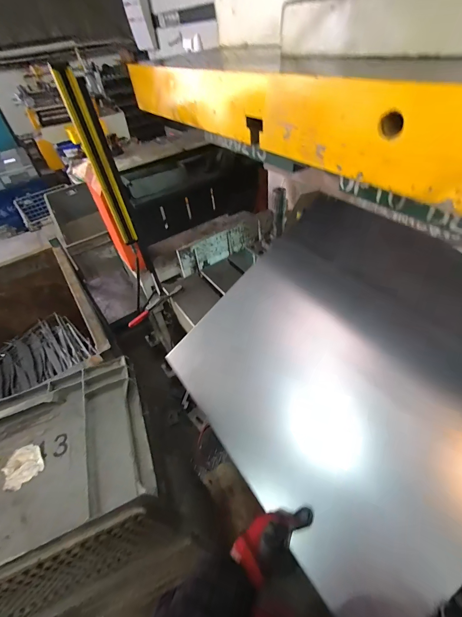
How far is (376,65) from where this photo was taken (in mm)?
350

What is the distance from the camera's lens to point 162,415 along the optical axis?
190.7 centimetres

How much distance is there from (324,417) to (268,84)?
75.1cm

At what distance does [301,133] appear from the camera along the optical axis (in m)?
0.352

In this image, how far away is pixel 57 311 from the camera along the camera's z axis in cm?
184.4

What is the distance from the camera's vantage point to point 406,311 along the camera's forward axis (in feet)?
2.143

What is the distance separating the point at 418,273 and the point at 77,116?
970 millimetres

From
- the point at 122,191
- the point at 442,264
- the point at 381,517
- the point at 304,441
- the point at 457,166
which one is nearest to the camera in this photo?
the point at 457,166

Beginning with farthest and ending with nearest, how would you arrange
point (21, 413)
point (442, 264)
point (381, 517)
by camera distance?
1. point (381, 517)
2. point (442, 264)
3. point (21, 413)

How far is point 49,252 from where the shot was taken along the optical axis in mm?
1657

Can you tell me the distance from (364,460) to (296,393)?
22.8 centimetres

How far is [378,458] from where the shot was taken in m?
0.698

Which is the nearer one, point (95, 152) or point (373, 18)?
point (373, 18)

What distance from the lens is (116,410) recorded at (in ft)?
1.686

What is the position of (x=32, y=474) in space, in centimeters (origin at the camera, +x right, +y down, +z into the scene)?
(-30.7, 25.6, 44.1)

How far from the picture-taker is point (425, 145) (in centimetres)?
24.6

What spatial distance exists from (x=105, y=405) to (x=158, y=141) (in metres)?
1.265

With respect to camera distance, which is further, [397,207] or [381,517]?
[381,517]

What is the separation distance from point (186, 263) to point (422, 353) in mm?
933

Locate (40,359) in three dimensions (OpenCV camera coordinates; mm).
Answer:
(-1132, 303, 1696)

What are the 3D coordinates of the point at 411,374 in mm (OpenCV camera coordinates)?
(414, 150, 655)

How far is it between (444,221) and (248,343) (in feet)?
1.864

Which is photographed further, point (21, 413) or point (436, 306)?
point (436, 306)
